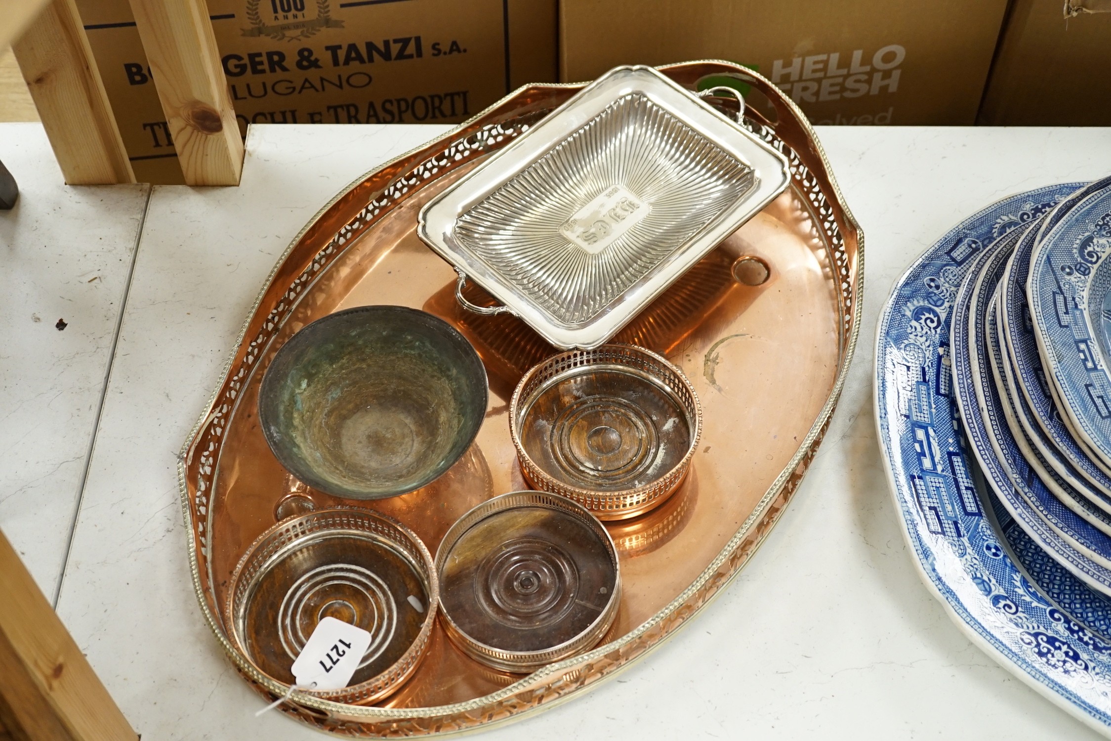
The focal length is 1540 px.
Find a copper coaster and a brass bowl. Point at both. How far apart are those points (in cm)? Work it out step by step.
Copper coaster: pixel (337, 589), depth ~ 102.6 cm
Brass bowl: pixel (372, 401), depth ~ 108.6 cm
Gap across the image ~ 12.5 cm
Depth gap = 108.6 - 102.6 = 6.0 cm
Total distance = sqrt(gap across the image**2 + depth gap**2) = sqrt(12.5**2 + 6.0**2) = 13.9 cm
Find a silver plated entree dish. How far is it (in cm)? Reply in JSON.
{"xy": [601, 207], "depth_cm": 117.6}
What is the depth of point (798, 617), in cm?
103.8
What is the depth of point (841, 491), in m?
1.089
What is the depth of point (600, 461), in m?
1.085
